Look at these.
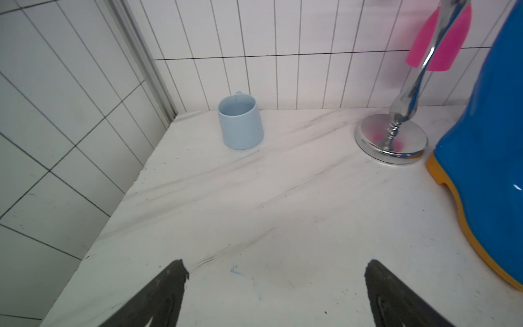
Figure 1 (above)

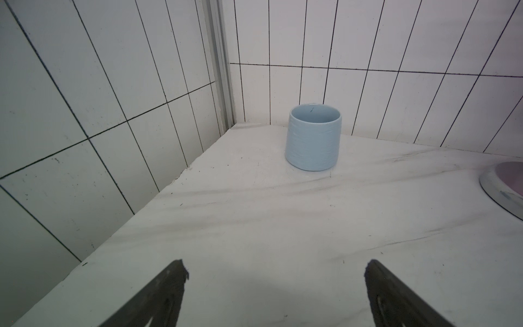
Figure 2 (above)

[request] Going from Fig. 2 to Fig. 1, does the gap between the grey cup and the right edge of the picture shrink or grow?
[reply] grow
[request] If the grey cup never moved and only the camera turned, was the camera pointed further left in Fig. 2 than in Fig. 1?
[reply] yes
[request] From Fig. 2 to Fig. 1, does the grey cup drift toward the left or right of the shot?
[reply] left
